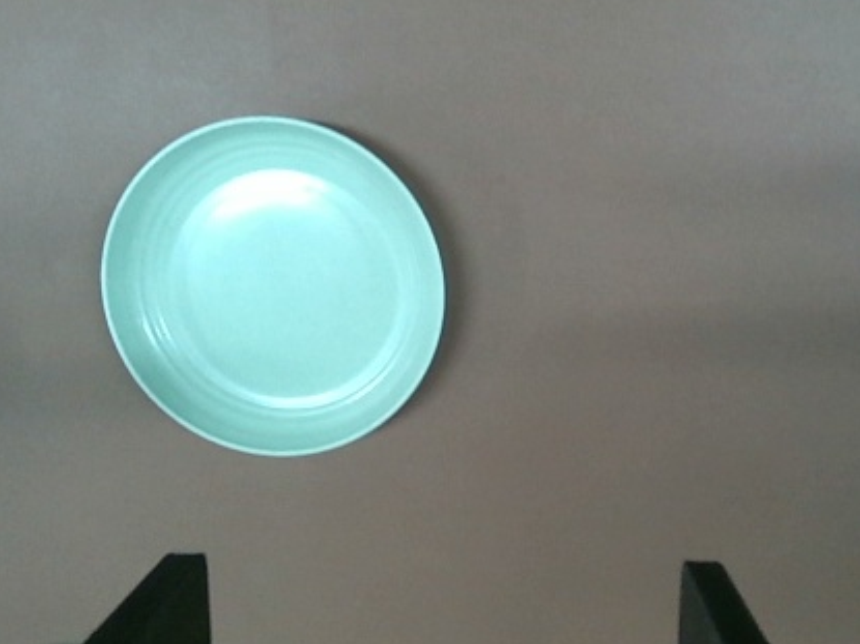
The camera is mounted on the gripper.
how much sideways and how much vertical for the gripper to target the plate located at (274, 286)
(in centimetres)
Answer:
12.3 cm left and 4.2 cm up, roughly.
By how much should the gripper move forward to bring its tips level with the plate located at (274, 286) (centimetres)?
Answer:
32.3 cm ahead.
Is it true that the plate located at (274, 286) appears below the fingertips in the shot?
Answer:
No.
